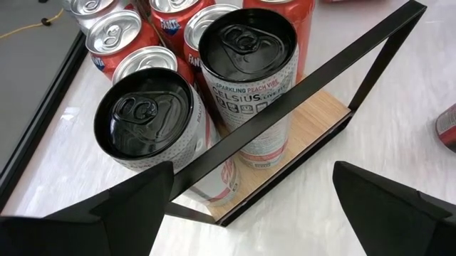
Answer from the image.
Q1. What's the range from the camera to the red can @ (152, 56)?
[1] 0.9 inches
[2] 7.1 inches
[3] 3.6 inches
[4] 1.8 inches
A1. 2

Q2. State the lateral offset of the red can @ (152, 56) with respect to the gripper tips.
[1] 2.8 inches right
[2] 2.8 inches left
A2. 2

Q3. Given the wrist camera frame, should the end effector be moved up or down to point directly at the red canned beverage @ (121, 34)?
[1] down
[2] up
A3. 2

Q4. How far in front of the tool tip does the red canned beverage @ (121, 34) sit along the approach axis, ignoring sideways offset?
[1] 8.1 inches
[2] 4.8 inches
A4. 2

Q5. In which direction and by how much should the end effector translate sideways to align with the red canned beverage @ (121, 34)?
[1] 4.2 inches right
[2] 4.2 inches left
A5. 2

